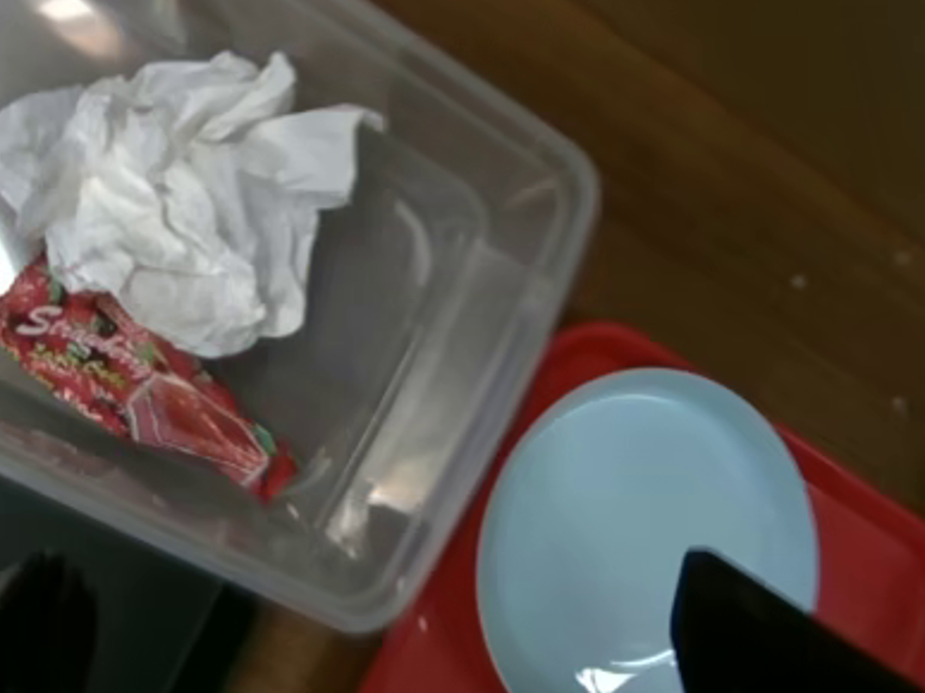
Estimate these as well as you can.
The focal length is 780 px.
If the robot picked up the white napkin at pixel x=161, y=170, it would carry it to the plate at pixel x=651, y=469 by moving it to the right in the frame.
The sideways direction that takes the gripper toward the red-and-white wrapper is left.
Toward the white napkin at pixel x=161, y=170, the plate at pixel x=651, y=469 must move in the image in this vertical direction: up.
